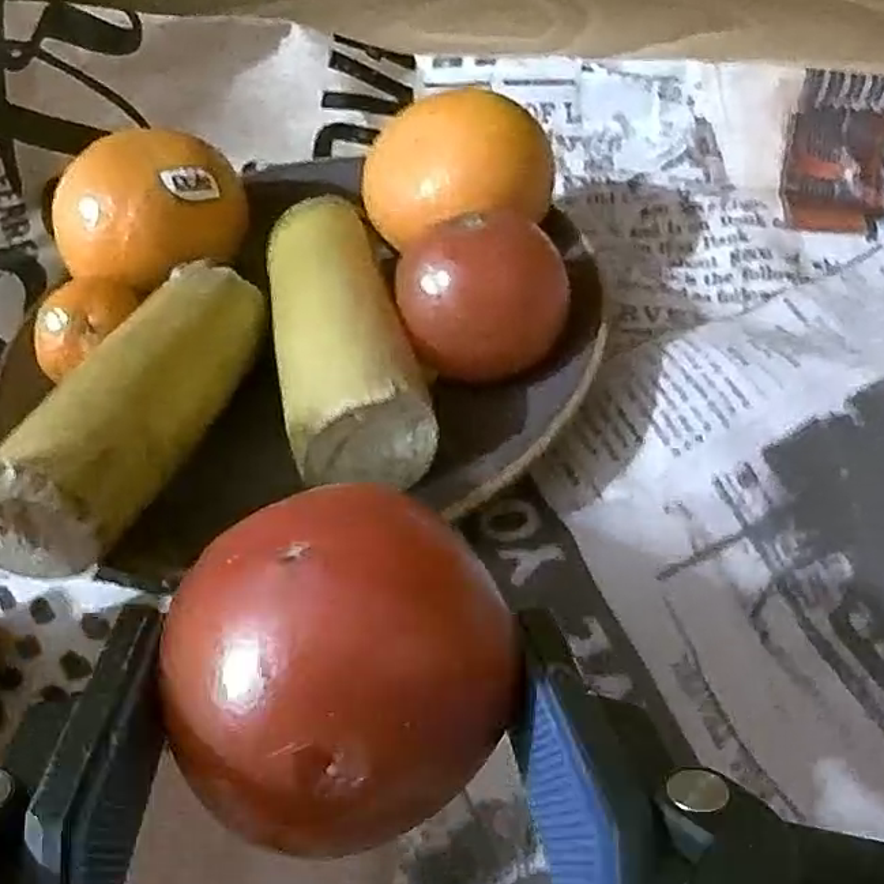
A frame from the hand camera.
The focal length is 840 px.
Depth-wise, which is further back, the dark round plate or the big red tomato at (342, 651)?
The dark round plate.
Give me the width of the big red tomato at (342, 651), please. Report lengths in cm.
Probably around 4.4 centimeters.
